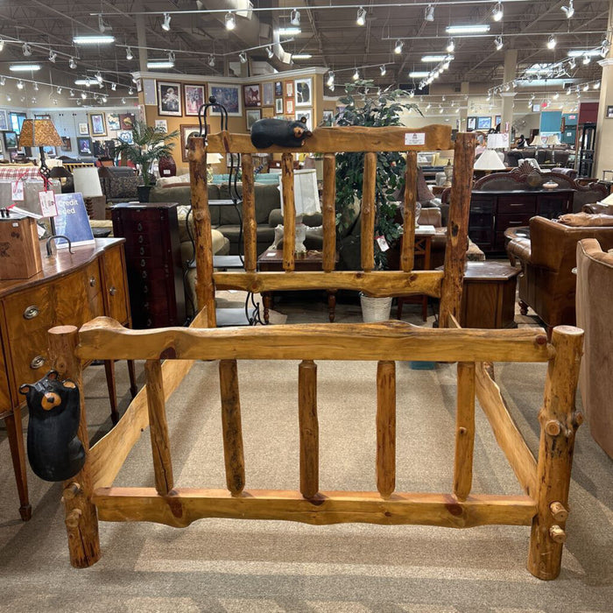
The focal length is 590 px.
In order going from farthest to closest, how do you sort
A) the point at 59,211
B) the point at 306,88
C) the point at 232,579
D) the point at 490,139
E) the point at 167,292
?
the point at 306,88
the point at 490,139
the point at 167,292
the point at 59,211
the point at 232,579

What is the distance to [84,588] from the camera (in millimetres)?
1879

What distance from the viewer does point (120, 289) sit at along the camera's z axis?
11.0 ft

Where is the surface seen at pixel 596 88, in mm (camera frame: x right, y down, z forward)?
(12025, -9014, 24250)

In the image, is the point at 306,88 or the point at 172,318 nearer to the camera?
the point at 172,318

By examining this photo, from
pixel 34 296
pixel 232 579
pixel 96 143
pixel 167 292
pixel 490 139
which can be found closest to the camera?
pixel 232 579

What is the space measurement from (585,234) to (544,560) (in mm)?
2594

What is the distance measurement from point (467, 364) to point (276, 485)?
1129mm

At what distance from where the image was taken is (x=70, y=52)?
1859 centimetres

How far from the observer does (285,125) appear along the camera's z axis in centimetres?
297

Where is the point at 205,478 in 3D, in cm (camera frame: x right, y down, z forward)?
(-44, 75, 256)

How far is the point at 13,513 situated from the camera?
2.35 m

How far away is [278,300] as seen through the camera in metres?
5.51

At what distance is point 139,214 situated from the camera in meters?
4.07

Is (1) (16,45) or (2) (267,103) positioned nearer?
(2) (267,103)

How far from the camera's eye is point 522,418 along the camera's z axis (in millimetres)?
3174

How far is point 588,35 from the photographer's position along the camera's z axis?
683 inches

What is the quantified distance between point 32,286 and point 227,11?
923 cm

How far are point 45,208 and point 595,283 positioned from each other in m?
2.62

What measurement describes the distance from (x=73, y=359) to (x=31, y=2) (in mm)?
13811

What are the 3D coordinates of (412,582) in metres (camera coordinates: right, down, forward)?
(0.34, 0.90, 1.90)

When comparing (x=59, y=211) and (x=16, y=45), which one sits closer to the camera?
(x=59, y=211)

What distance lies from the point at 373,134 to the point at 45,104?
23.6m
